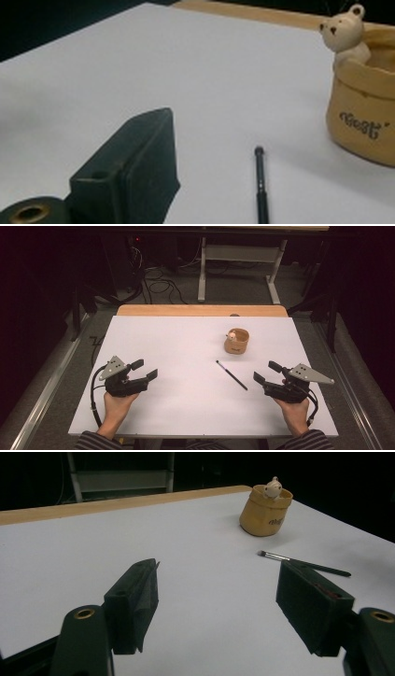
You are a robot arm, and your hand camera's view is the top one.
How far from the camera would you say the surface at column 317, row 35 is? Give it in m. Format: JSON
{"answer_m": 0.467}
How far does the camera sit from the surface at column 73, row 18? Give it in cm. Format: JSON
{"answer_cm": 92.2}
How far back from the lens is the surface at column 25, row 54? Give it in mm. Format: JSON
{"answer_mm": 596}
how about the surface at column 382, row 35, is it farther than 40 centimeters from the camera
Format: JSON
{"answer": false}
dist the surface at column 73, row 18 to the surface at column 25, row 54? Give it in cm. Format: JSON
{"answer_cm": 35.3}
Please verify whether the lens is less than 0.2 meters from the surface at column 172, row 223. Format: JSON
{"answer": false}
